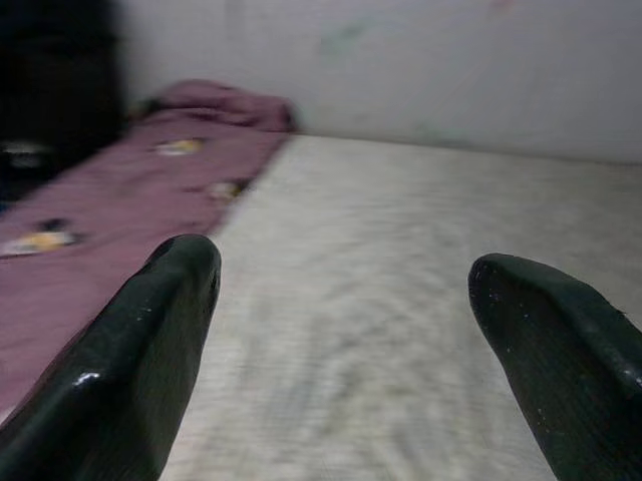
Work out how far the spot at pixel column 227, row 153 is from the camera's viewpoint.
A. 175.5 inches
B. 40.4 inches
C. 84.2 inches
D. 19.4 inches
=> B
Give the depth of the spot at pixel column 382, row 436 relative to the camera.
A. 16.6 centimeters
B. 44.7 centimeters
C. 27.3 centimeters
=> B
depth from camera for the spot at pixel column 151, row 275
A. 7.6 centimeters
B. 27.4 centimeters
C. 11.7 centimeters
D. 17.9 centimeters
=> A
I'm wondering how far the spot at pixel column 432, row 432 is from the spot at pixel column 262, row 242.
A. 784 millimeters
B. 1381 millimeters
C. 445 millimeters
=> C
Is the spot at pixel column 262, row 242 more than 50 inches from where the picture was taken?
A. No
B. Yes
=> A
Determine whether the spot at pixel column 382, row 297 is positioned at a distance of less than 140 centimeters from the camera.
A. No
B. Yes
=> B
